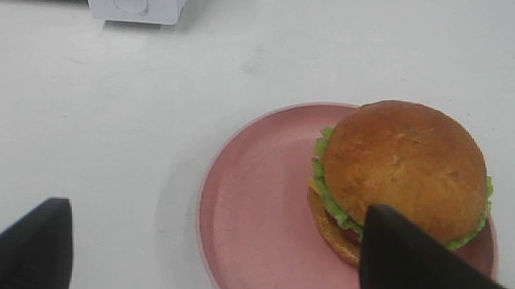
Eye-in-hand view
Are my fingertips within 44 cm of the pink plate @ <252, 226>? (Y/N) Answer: Y
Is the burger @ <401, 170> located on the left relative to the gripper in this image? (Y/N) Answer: N
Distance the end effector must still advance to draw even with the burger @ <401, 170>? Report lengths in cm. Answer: 16.9 cm
